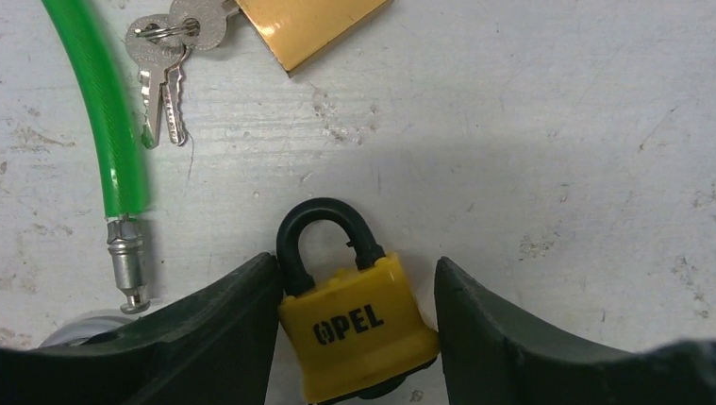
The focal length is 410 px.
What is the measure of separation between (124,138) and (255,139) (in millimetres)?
43

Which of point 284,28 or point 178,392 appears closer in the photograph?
point 178,392

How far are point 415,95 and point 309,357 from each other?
98 millimetres

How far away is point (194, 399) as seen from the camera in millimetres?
76

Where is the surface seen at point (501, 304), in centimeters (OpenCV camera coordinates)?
(3.4, 2.4, 9.6)

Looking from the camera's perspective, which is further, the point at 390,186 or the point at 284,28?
the point at 390,186

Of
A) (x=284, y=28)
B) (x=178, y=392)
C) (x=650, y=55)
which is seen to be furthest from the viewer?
(x=650, y=55)

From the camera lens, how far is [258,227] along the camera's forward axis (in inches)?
5.94

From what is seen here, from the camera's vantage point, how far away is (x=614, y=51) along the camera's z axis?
150mm

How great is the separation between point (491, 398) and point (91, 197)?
0.15 m

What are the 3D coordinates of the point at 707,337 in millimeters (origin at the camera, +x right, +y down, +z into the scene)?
(145, 56, 162)

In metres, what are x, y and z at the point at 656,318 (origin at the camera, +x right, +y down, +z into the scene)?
(0.122, 0.047, 0.160)

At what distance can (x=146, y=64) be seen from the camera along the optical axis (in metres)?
0.14

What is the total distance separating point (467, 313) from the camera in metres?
0.09

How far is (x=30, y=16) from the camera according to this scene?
0.14 meters

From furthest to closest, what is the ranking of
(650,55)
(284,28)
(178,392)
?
(650,55), (284,28), (178,392)

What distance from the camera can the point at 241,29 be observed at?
14.5 cm

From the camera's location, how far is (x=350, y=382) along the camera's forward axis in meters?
0.13

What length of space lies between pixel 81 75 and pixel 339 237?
0.329ft

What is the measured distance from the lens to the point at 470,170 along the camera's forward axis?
15.2 centimetres

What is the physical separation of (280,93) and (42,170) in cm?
8.8
